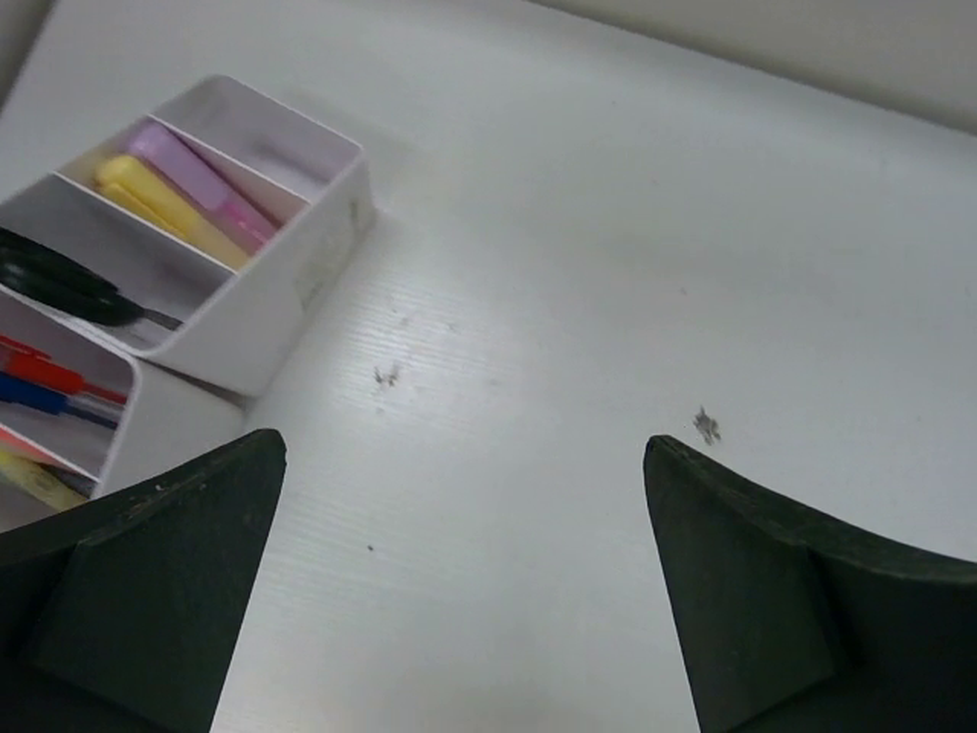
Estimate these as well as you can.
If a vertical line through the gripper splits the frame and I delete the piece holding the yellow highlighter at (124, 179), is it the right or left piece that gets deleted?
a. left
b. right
a.
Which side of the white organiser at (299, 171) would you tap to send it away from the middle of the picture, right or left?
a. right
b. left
a.
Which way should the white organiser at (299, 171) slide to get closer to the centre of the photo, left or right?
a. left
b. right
b.
